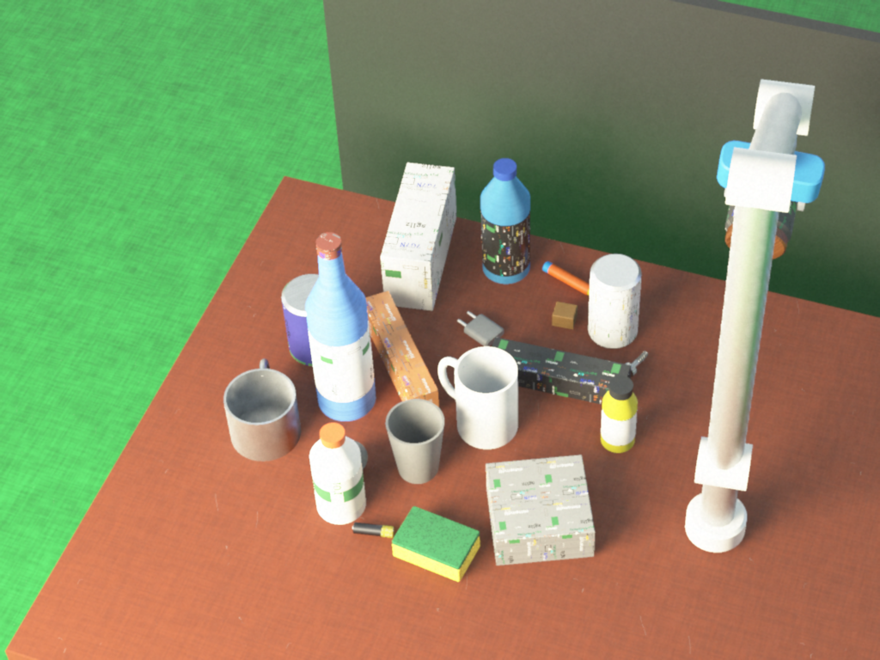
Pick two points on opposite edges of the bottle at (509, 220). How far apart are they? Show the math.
Physical size ≈ 6.4 cm
Edges: (481, 220), (529, 220)
Size in pixels = 529 - 481 = 48 px
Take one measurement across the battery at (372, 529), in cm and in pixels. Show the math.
Physical size ≈ 5.1 cm
Edges: (352, 527), (393, 532)
Size in pixels = √((393 - 352)² + (532 - 527)²) = 41 px
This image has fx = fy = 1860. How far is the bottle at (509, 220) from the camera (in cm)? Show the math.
Depth = focal length · physical size / size in pixels = 1860 · 6.4 / 48 = 248.0 cm
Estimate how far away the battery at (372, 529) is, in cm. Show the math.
Depth = focal length · physical size / size in pixels = 1860 · 5.1 / 41 = 231.4 cm
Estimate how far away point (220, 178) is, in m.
3.731
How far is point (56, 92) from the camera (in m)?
3.916
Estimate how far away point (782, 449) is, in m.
2.373
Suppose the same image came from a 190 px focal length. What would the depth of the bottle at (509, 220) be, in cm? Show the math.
Depth = focal length · physical size / size in pixels = 190 · 6.4 / 48 = 25.3 cm
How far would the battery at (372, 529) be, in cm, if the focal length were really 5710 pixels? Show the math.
Depth = focal length · physical size / size in pixels = 5710 · 5.1 / 41 = 710.3 cm
